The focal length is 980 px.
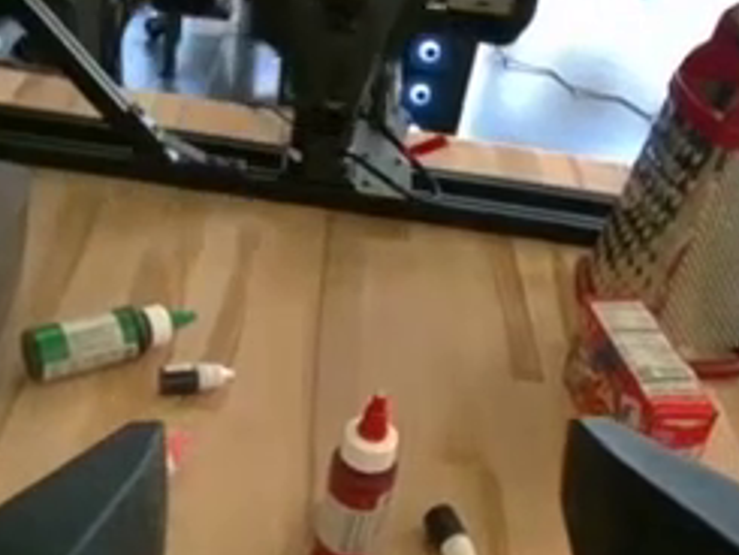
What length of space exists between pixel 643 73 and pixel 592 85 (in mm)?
313

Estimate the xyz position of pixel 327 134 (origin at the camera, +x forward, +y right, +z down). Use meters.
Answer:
(0.839, -0.038, -0.122)

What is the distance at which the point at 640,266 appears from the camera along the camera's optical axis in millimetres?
743

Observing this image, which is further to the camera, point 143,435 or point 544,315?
point 544,315

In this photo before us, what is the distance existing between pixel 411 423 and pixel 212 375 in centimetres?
13.4

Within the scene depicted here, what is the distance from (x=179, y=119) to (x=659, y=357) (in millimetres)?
526

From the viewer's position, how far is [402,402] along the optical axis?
2.189 feet

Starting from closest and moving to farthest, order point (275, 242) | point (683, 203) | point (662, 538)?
point (662, 538) → point (683, 203) → point (275, 242)

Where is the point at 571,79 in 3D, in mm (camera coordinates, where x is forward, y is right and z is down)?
(3544, 703, -696)

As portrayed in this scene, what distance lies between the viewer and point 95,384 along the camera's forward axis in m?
0.626

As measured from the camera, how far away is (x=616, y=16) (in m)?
4.233

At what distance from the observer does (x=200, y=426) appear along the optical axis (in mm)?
612

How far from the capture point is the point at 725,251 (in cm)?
70.3

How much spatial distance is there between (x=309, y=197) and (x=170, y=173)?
12.3 cm

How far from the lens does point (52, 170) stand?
842mm

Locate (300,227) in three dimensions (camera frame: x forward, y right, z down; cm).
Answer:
(82.9, -6.0, -4.2)

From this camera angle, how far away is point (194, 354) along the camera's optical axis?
2.191ft

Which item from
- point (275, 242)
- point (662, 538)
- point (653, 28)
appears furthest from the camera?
point (653, 28)

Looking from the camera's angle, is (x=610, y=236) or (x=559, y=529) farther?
(x=610, y=236)

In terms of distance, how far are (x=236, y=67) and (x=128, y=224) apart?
7.661 ft

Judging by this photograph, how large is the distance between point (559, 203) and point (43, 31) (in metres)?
0.471

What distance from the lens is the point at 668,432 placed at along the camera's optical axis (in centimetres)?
59.0

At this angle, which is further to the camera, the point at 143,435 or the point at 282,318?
the point at 282,318
